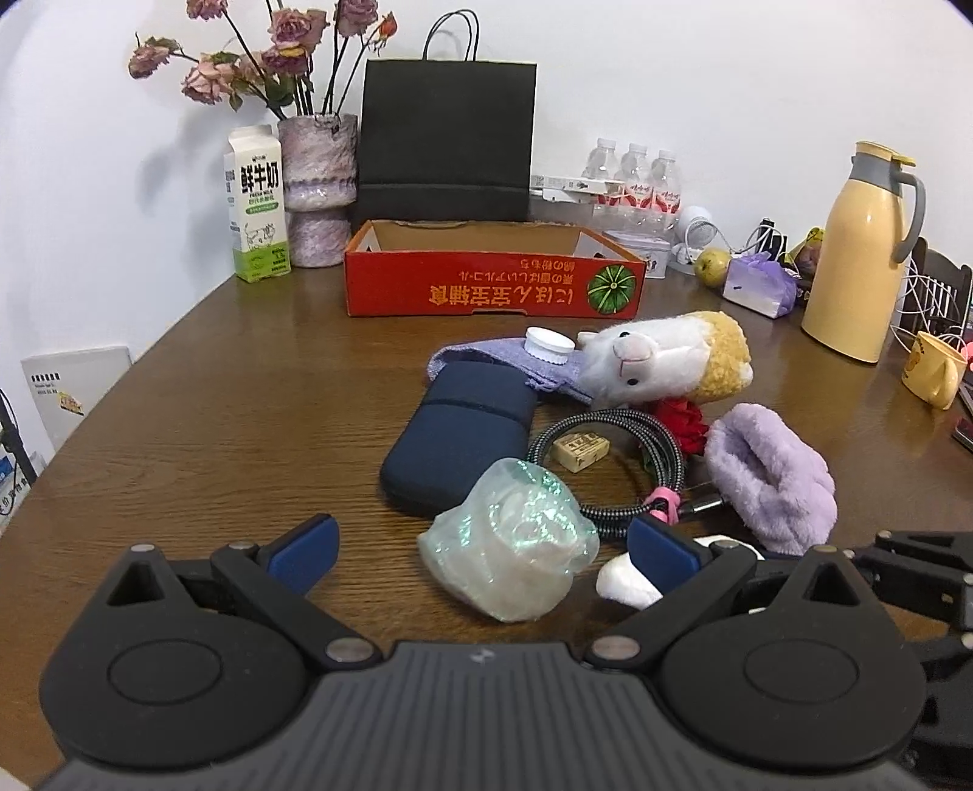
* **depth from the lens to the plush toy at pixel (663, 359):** 0.247 meters
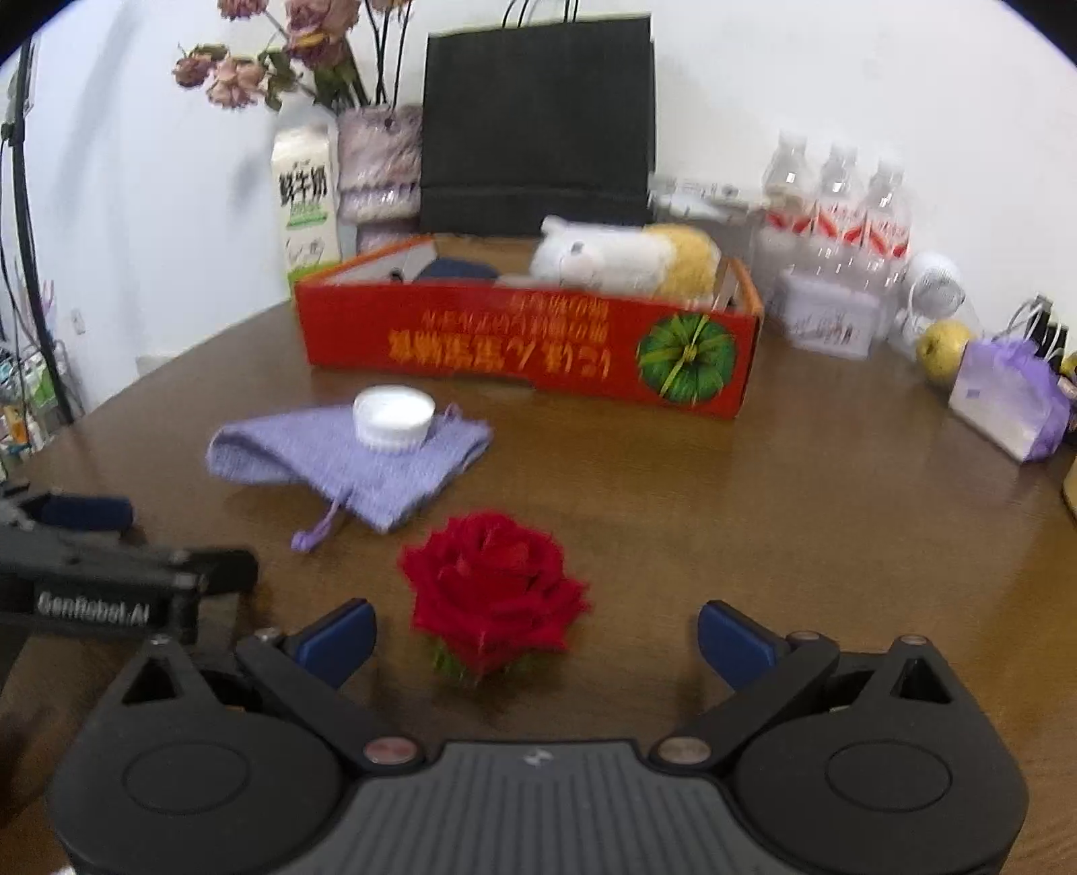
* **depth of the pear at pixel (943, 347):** 0.346 meters
